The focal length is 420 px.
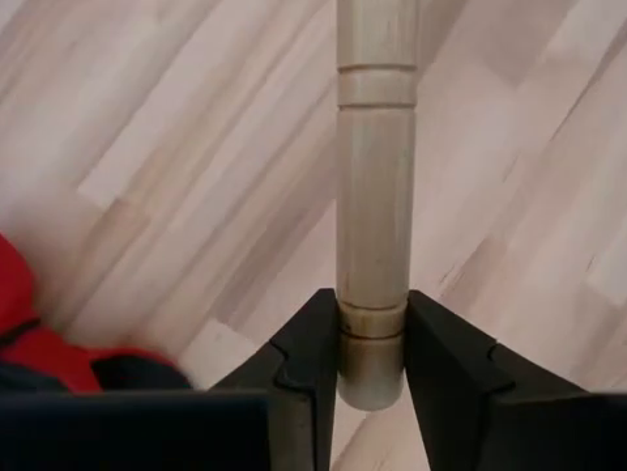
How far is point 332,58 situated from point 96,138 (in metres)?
0.171

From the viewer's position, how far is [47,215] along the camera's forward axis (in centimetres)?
28.2

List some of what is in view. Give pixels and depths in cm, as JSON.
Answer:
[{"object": "worktop", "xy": [591, 172], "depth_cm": 33.1}, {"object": "trowel", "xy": [375, 196], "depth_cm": 8.8}]

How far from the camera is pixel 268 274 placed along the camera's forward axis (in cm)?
30.0

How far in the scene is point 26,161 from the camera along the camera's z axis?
0.921 feet

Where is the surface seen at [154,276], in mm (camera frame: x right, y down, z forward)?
(-107, 28, 290)

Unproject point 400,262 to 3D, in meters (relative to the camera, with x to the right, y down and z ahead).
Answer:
(0.019, 0.006, 0.092)

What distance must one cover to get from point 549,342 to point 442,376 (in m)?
0.310

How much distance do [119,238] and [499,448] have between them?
281 mm

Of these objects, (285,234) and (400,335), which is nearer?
(400,335)

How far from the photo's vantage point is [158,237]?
0.953 ft

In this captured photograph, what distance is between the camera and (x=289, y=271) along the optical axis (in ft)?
0.989

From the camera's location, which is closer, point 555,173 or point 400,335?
point 400,335

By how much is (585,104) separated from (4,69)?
0.421 metres

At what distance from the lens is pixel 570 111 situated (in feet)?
1.077

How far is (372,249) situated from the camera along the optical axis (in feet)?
0.297

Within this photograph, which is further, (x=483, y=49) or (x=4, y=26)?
(x=483, y=49)

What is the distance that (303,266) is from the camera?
0.992ft
